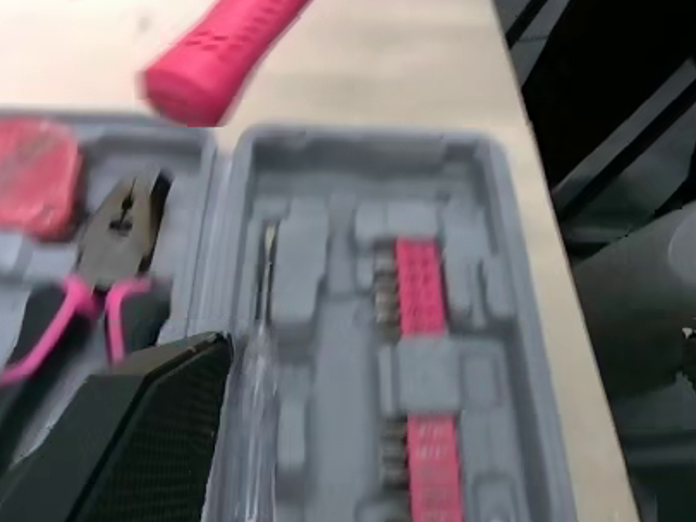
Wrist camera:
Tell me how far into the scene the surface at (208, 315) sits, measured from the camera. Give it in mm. That's 244 mm.
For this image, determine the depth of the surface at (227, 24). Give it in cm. That's 19.3 cm.
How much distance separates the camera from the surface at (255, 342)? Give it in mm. The surface at (255, 342) sits about 236 mm away.
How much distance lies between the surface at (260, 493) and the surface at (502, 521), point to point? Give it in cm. Just about 7.5 cm.
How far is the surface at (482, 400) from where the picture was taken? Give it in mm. 225 mm or so.
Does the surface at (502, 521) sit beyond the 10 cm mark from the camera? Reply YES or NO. YES
